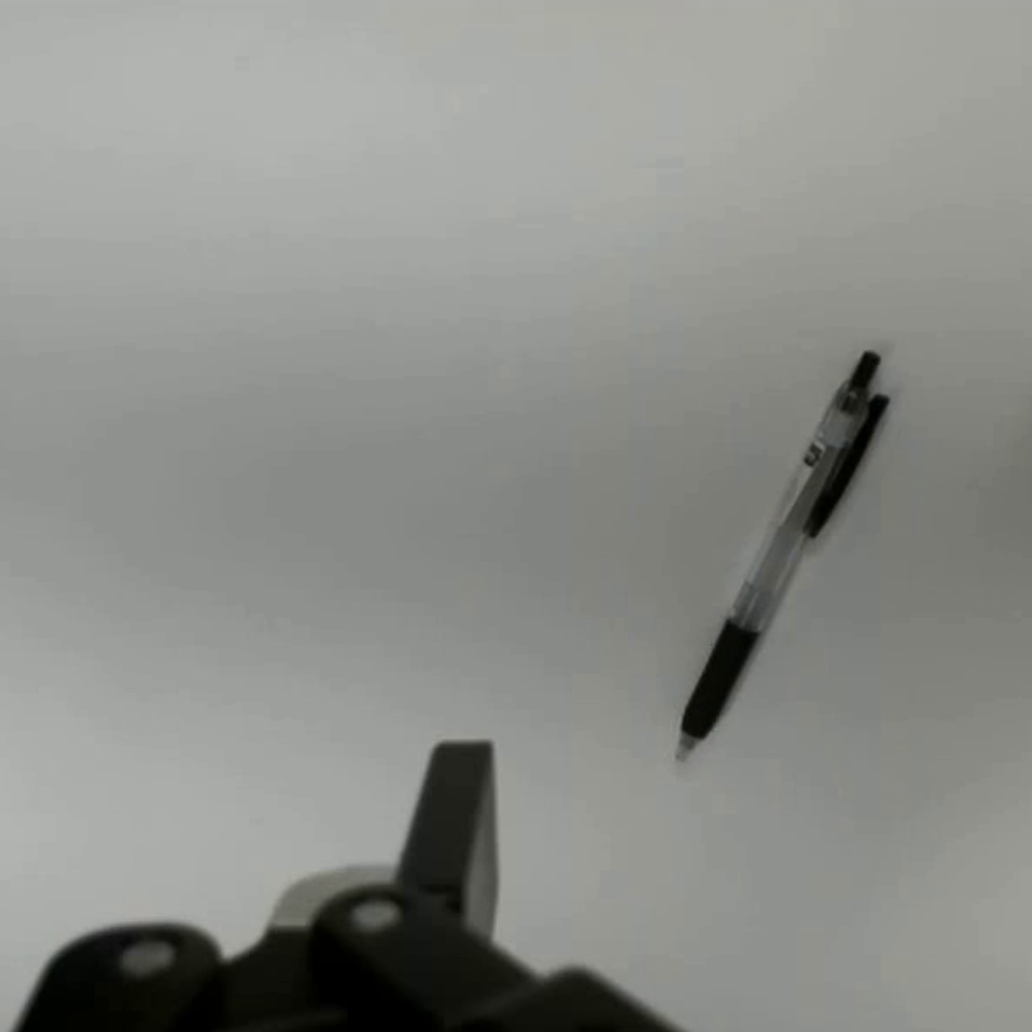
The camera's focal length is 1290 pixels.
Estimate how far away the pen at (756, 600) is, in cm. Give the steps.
Physical size ~ 13.5 cm
Edges: (678, 754), (876, 370)
Size in pixels = sqrt((876 - 678)**2 + (754 - 370)**2) = 432 px
Depth = focal length * physical size / size in pixels = 1290 * 13.5 / 432 = 40.3 cm
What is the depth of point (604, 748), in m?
0.418
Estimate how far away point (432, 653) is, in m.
0.406
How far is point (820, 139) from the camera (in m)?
0.346
